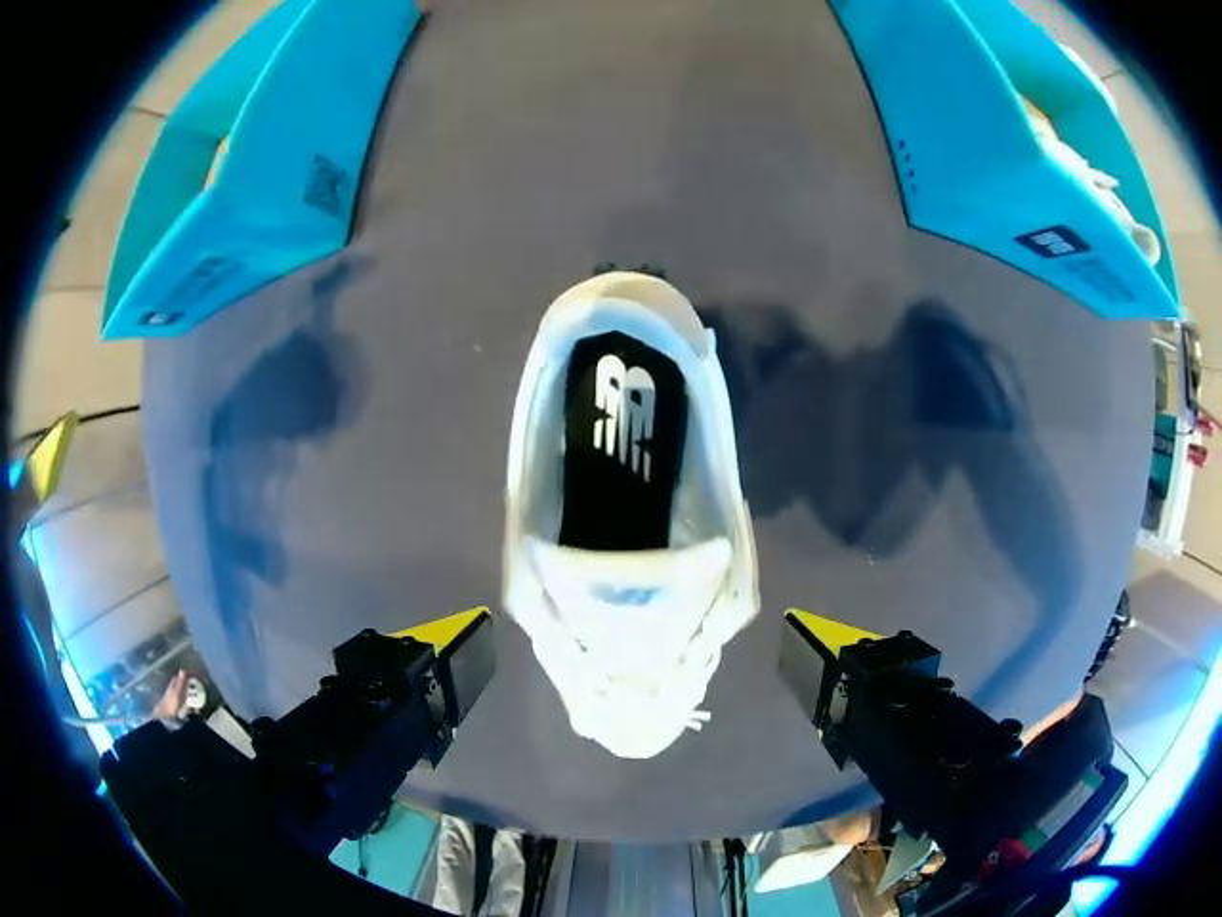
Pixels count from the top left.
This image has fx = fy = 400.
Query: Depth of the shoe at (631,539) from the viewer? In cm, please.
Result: 20.8 cm from the camera.
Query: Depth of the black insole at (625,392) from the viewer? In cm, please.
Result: 18.8 cm from the camera.
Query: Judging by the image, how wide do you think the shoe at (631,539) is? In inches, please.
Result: I'd say 3.7 in.
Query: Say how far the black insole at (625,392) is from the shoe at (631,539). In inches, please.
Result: About 3.0 in apart.
